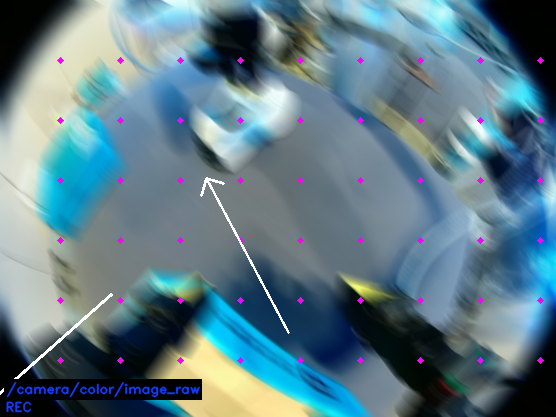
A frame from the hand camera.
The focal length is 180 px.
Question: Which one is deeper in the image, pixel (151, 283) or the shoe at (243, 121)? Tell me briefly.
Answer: The shoe at (243, 121).

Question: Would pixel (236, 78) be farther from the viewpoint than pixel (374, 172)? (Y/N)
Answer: N.

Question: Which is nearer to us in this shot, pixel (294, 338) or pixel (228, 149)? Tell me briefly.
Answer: That would be pixel (294, 338).

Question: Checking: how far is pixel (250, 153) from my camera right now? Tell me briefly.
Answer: Around 0.394m.

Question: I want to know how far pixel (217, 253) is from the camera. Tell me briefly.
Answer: The depth is 0.315m.

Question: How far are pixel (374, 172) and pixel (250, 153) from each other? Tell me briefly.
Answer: That's roughly 0.299m.

